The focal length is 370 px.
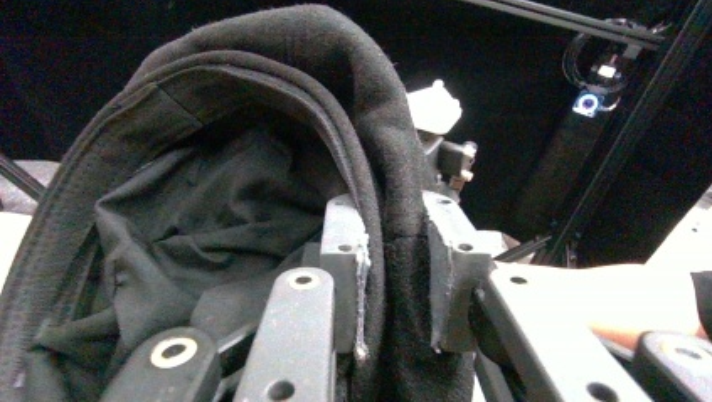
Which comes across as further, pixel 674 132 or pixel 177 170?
pixel 674 132

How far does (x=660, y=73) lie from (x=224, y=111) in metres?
1.12

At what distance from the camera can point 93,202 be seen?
149mm

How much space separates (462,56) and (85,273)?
1104 millimetres

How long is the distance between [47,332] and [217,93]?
0.11 metres

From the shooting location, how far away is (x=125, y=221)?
5.76 inches

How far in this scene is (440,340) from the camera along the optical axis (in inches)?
3.24

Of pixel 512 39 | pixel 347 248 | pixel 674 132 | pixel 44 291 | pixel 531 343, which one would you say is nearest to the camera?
pixel 531 343

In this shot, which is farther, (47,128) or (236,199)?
(47,128)

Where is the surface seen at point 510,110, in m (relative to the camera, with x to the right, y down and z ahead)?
(0.497, -0.292, 1.167)

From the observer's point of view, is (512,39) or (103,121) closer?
(103,121)

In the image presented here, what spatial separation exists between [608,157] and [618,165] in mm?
38

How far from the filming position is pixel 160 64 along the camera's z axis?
0.441ft

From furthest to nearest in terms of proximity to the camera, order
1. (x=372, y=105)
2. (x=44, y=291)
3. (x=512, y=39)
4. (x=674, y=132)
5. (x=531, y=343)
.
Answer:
(x=512, y=39) > (x=674, y=132) > (x=44, y=291) > (x=372, y=105) > (x=531, y=343)

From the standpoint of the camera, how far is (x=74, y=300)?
0.15 metres

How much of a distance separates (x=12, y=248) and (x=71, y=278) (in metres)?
0.31

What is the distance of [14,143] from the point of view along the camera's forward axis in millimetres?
1069

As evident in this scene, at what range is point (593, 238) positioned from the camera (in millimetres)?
1150

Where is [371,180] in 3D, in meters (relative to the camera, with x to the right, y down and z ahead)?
(0.004, -0.006, 0.100)

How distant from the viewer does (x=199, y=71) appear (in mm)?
120

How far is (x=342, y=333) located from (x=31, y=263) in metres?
0.13

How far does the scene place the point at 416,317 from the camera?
9.0cm

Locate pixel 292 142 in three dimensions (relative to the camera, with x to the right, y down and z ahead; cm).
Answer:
(-2.8, -2.6, 16.1)
